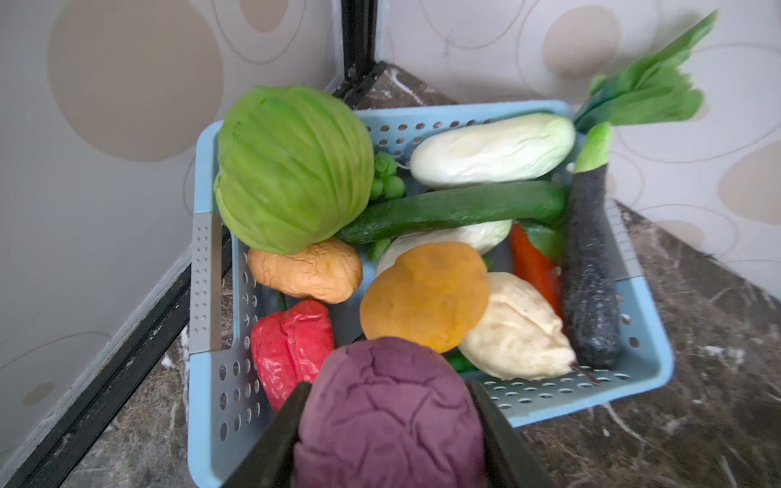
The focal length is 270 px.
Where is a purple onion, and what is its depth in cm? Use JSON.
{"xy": [388, 422], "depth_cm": 6.3}
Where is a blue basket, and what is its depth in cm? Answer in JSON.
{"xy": [650, 368], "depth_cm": 18.3}
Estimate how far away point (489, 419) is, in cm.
7.9
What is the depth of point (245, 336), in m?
0.191
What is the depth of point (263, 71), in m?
0.253
